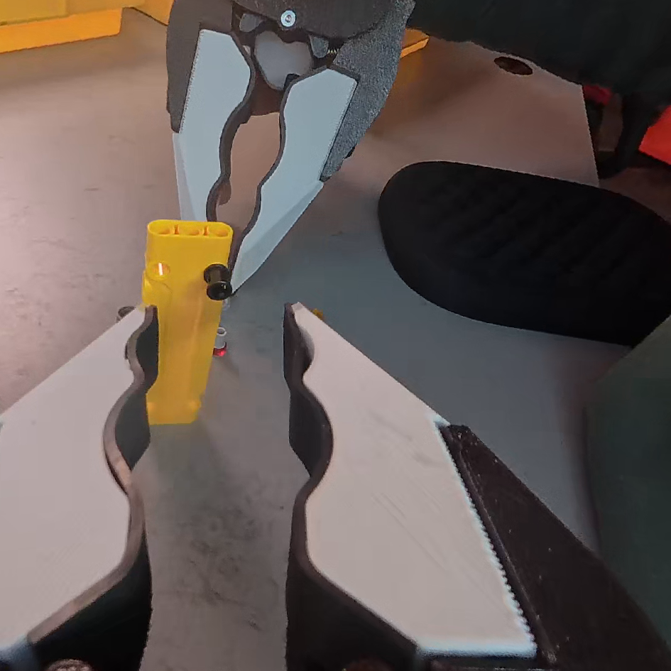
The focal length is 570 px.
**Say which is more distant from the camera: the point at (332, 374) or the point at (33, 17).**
Out of the point at (332, 374) and the point at (33, 17), the one further from the camera is the point at (33, 17).

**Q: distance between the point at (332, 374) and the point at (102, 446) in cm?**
The estimated distance from the point at (102, 446) to the point at (332, 374) is 4.5 centimetres.

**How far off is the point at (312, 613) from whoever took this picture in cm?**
The point at (312, 613) lies at roughly 7.2 centimetres from the camera.

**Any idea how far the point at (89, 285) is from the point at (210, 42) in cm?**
Going straight from the point at (89, 285) to the point at (210, 42) covers 11.4 centimetres.

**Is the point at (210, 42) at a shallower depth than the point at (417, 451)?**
No

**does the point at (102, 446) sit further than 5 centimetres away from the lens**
Yes

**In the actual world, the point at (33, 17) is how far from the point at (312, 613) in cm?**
A straight line from the point at (33, 17) to the point at (312, 613) would be 41.3 centimetres long.

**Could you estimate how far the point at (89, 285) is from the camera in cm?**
Seen from the camera, the point at (89, 285) lies at a depth of 24.7 centimetres.

